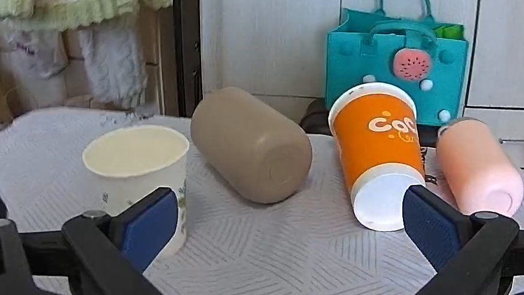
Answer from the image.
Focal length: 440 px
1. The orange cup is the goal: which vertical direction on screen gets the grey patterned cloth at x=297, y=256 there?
up
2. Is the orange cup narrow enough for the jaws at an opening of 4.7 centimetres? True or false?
False
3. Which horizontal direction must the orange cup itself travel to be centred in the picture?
left
